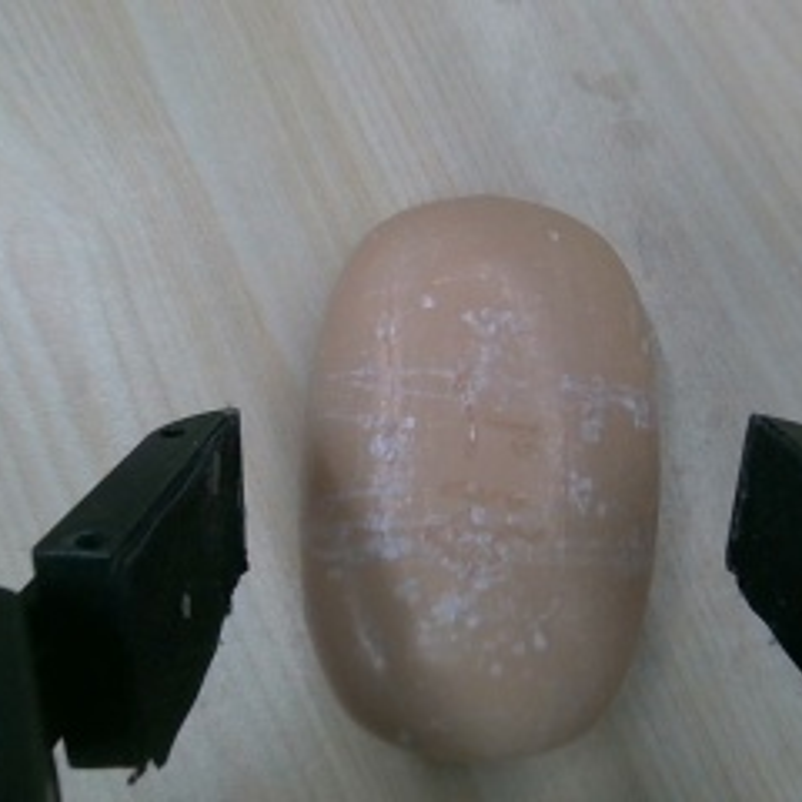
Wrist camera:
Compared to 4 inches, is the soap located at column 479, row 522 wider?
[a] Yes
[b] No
b
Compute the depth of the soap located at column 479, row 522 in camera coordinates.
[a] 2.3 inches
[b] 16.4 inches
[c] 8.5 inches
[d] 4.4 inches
d
